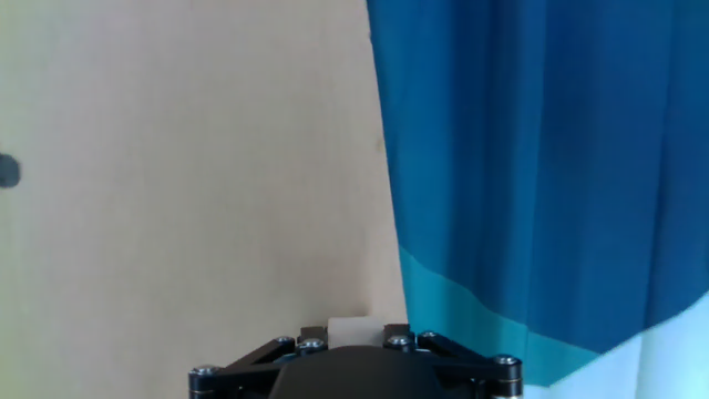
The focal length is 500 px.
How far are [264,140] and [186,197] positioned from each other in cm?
6.3

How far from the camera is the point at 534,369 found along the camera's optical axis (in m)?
0.339

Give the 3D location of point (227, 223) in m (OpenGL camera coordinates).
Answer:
(-0.087, -0.011, -0.331)

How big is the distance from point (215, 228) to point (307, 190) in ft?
0.215

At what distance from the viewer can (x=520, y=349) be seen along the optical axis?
333 millimetres

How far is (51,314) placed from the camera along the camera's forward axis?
32.4 centimetres

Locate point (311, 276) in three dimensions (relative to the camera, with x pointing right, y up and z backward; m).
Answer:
(-0.031, -0.047, -0.333)

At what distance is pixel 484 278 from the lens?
33.2 cm

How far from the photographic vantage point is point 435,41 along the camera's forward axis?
1.096 ft

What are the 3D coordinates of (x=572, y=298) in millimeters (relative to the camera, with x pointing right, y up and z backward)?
(145, -62, -341)

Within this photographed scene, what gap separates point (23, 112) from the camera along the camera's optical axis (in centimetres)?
32.6

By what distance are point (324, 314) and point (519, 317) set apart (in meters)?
0.129

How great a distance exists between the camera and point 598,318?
34.2 cm

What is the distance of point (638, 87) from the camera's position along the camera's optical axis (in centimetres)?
34.0

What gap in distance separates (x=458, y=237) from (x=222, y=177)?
0.533 ft

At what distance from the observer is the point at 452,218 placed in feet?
1.107

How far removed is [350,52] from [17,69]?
21.9 centimetres

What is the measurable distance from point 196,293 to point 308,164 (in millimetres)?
112
